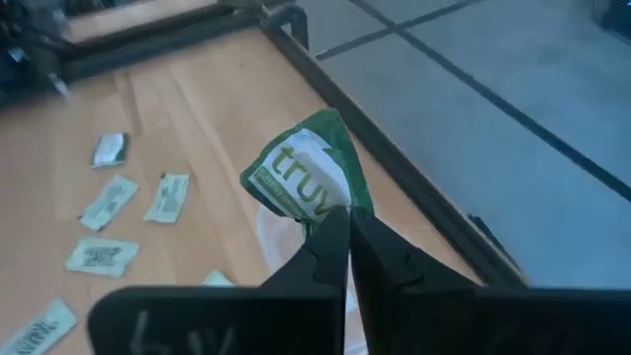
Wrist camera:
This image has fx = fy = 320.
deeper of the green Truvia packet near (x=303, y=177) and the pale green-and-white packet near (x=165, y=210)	the pale green-and-white packet
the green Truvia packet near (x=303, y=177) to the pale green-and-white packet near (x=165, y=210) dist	28.1 cm
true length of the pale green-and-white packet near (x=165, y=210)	5.8 cm
